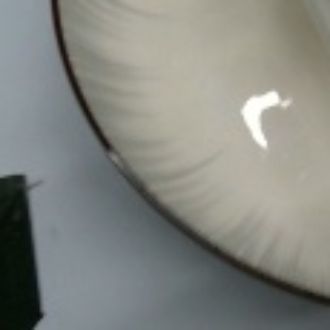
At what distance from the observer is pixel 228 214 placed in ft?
0.460

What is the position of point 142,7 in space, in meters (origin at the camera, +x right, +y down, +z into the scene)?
(-0.005, -0.043, 0.176)

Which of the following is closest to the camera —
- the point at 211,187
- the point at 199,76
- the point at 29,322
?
the point at 29,322

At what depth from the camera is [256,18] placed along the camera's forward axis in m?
0.180

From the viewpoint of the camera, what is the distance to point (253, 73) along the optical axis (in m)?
0.173

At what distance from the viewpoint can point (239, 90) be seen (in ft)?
0.559

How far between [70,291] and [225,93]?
66mm

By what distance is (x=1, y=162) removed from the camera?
0.176 meters

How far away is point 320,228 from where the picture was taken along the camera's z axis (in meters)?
0.149

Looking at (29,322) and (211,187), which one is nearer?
(29,322)

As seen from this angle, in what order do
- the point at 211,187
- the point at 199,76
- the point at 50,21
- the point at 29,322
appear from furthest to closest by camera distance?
the point at 50,21 → the point at 199,76 → the point at 211,187 → the point at 29,322

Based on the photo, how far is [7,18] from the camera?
0.633ft

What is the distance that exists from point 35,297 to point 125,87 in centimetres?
7.5

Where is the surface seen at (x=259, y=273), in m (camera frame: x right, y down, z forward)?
(0.020, 0.023, 0.129)

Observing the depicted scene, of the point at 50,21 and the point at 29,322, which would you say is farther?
the point at 50,21

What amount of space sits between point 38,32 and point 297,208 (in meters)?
0.092

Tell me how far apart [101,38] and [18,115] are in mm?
36

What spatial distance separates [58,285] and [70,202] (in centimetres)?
2.2

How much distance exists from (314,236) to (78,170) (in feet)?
0.218

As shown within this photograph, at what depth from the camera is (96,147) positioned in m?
0.176

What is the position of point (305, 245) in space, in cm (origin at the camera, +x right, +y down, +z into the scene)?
(3.3, 1.9, 14.2)

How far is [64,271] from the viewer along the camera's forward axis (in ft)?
0.536
